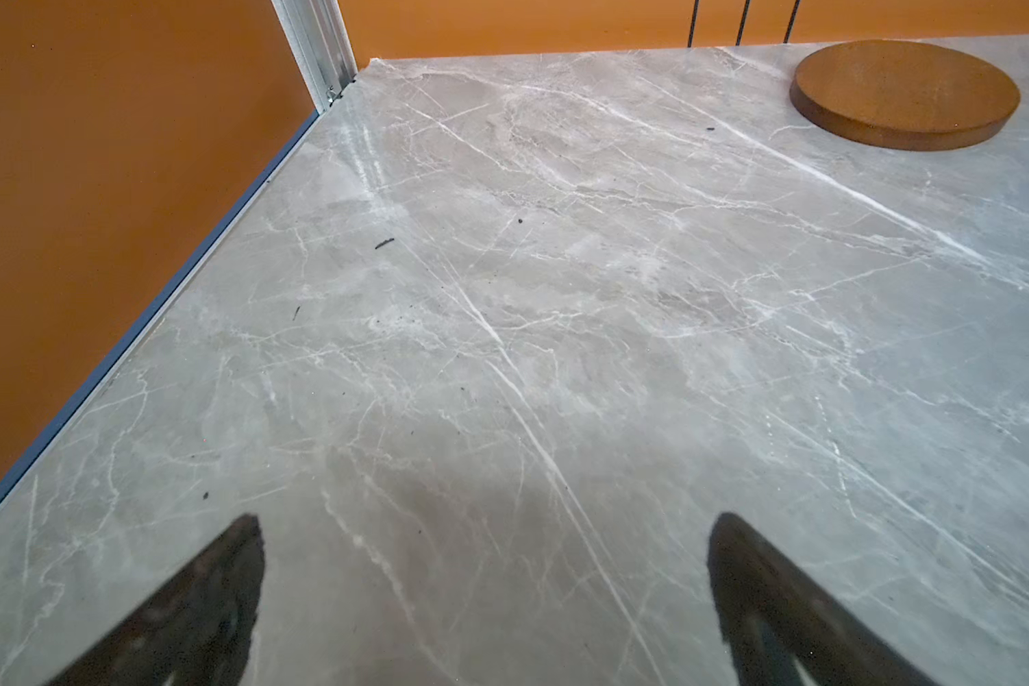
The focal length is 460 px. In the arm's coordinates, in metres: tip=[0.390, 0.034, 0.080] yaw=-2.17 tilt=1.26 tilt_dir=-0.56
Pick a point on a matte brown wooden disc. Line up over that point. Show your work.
Matte brown wooden disc: at (889, 94)
Going straight down, the gripper lands at: (508, 623)
Gap right in the picture ≈ 0.240 m
Gap up in the picture ≈ 0.232 m
Picture right, in the arm's axes = (cos(yaw), sin(yaw)) = (cos(-2.17), sin(-2.17)) = (-0.564, -0.826)
Picture up, in the arm's axes = (-sin(yaw), cos(yaw)) = (0.826, -0.564)
Move = gap right × picture right + gap up × picture up = 0.240 × (-0.564, -0.826) + 0.232 × (0.826, -0.564) = (0.056, -0.329) m
Target = tip + move = (0.390, 0.034) + (0.056, -0.329) = (0.446, -0.295) m
Length of the move = √(0.056² + (-0.329)²) = 0.334 m
Lined up already (within 0.02 m)? 0.334 ≥ 0.02, so no
